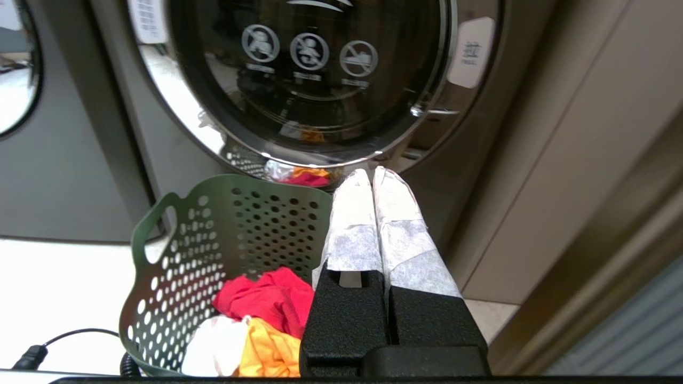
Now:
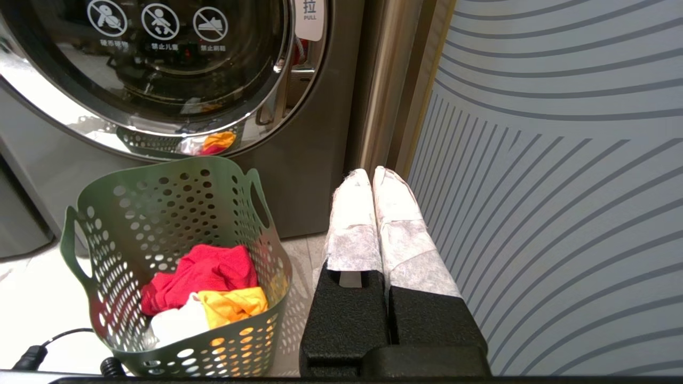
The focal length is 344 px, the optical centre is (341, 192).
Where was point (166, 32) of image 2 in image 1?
[312, 62]
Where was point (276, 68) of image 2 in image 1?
[415, 110]
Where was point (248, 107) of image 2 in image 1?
[377, 143]
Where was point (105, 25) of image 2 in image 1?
[256, 50]
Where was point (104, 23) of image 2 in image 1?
[256, 48]
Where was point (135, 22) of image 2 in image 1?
[285, 49]
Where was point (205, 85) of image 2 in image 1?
[337, 117]
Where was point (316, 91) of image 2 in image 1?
[450, 138]
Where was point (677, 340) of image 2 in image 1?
out of view
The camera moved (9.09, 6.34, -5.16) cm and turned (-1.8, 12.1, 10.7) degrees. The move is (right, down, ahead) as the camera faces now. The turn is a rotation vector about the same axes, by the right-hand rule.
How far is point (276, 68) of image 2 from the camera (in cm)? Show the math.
In image 1: (415, 110)
Lens distortion: small
With the camera's turn undone = (415, 110) rotated by (1.8, -12.1, -10.7) degrees = (325, 95)
Shift in x = 325 − 276 = 49 px
Pixels from centre = 325 − 341 = -16 px
Depth = (focal length × move right − pixels from centre × move ahead) / shift = (344 × 9.09 − (-16) × (-5.16)) / 49 = (3126.96 − 82.56) / 49 = 3044.4 / 49 = 62.1 cm
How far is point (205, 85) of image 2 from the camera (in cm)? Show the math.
In image 1: (337, 117)
Lens distortion: small
With the camera's turn undone = (337, 117) rotated by (1.8, -12.1, -10.7) degrees = (248, 112)
Shift in x = 248 − 205 = 43 px
Pixels from centre = 248 − 341 = -93 px
Depth = (focal length × move right − pixels from centre × move ahead) / shift = (344 × 9.09 − (-93) × (-5.16)) / 43 = (3126.96 − 479.88) / 43 = 2647.08 / 43 = 61.6 cm
